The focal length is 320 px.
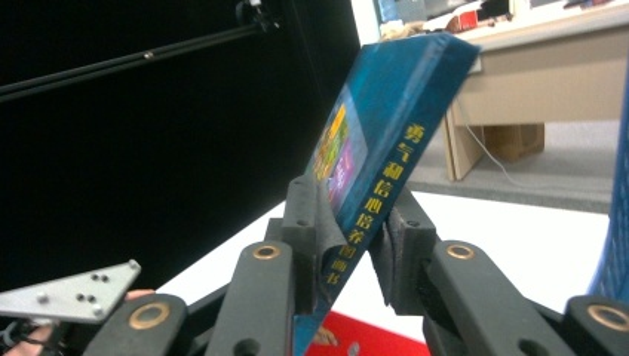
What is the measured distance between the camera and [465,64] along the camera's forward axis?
0.070m

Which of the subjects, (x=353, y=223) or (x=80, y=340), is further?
(x=80, y=340)

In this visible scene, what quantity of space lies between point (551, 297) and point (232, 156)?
1236mm

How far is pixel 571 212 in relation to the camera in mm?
385

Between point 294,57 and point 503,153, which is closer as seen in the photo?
point 294,57

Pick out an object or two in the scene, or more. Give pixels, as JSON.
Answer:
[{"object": "blue book", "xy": [386, 134]}]

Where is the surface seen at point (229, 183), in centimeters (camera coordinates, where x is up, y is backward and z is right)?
(-2.2, -137.3, -36.1)

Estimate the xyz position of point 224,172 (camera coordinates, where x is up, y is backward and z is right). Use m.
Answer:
(0.022, -1.356, -0.375)

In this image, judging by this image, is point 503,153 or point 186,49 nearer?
point 186,49

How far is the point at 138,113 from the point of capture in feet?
3.679

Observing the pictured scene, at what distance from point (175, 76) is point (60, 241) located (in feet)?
2.199

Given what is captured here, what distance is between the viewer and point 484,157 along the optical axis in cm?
191.8

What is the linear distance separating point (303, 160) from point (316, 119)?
224 millimetres

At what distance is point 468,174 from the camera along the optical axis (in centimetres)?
182.1

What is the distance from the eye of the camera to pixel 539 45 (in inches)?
49.18

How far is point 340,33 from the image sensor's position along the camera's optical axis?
1.425 m

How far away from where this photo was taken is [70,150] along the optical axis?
3.283ft

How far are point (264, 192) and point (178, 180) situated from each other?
1.317 ft
